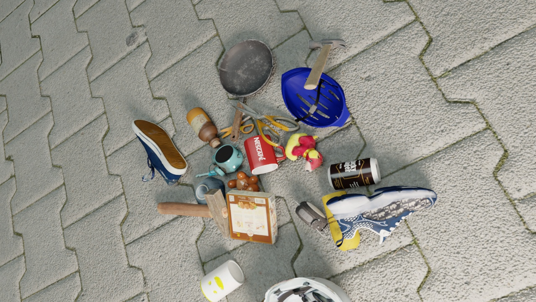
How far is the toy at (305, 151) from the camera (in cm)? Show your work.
Edge pixels: (306, 133), (306, 170)
Physical size across the line of sight ≈ 10.8 cm
Apparent size = 170 - 133 = 37 px
Focal length ≈ 380 px
Depth = focal length * physical size / apparent size = 380 * 10.8 / 37 = 110.9 cm
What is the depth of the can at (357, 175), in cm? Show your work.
Edge pixels: (328, 178), (379, 170)
Physical size across the line of sight ≈ 14.0 cm
Apparent size = sqrt((379 - 328)^2 + (178 - 170)^2) = 52 px
Depth = focal length * physical size / apparent size = 380 * 14.0 / 52 = 102.3 cm
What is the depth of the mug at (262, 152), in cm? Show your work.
Edge pixels: (258, 134), (268, 172)
Physical size across the line of sight ≈ 11.8 cm
Apparent size = sqrt((268 - 258)^2 + (172 - 134)^2) = 39 px
Depth = focal length * physical size / apparent size = 380 * 11.8 / 39 = 115.0 cm
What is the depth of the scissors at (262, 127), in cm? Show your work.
Edge pixels: (232, 105), (299, 128)
Physical size across the line of sight ≈ 21.6 cm
Apparent size = sqrt((299 - 232)^2 + (128 - 105)^2) = 71 px
Depth = focal length * physical size / apparent size = 380 * 21.6 / 71 = 115.6 cm
